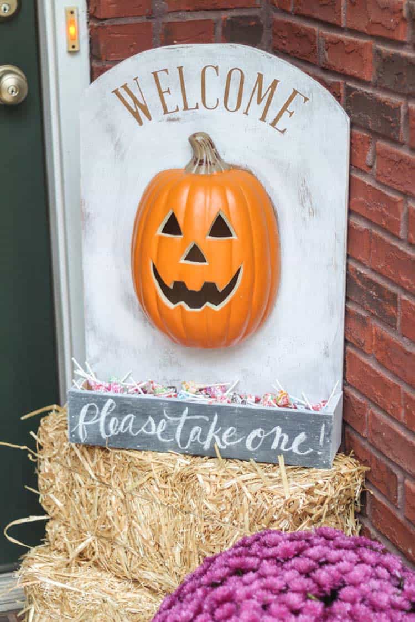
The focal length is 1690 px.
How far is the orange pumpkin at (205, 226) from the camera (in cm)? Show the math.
Edges: (205, 133), (205, 348)
Actual size ≈ 32.5 cm
Apparent size = 348 − 133 = 215 px
Distance from the camera = focal length × actual size / apparent size = 1690 × 32.5 / 215 = 255.5 cm
